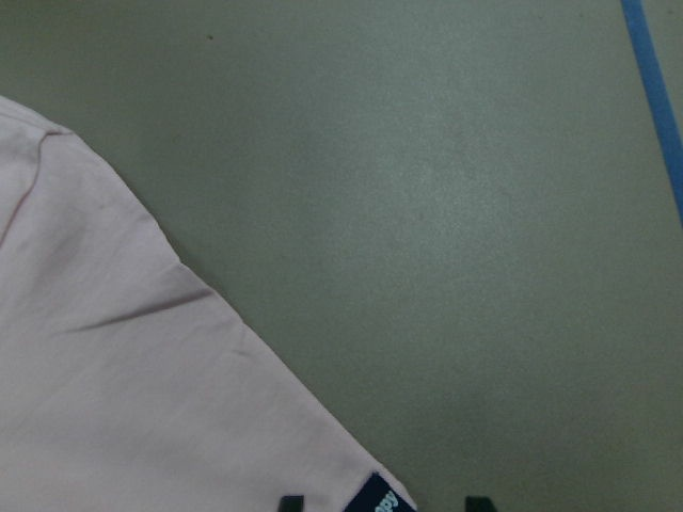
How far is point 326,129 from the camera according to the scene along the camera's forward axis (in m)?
0.233

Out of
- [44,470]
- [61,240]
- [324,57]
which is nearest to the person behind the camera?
[44,470]

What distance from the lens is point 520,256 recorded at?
208 mm

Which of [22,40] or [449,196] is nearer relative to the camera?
[449,196]

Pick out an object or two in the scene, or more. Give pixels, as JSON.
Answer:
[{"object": "small black sleeve tag", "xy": [383, 498]}]

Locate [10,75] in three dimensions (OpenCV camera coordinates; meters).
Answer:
(-0.169, -0.091, 0.250)

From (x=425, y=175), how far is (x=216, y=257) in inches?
3.92

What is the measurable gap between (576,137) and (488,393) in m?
0.125

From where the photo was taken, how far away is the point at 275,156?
0.750ft

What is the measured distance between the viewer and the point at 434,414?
188 mm

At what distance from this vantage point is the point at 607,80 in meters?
0.237

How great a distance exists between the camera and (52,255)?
21.4 cm

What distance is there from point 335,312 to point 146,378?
79 millimetres

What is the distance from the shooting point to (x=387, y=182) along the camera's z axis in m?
0.222

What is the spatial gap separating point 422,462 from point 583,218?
12.3cm

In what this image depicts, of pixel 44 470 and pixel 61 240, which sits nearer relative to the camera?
pixel 44 470

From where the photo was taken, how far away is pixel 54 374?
0.197m

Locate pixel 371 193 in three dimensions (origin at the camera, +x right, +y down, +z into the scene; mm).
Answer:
(13, -27, 220)
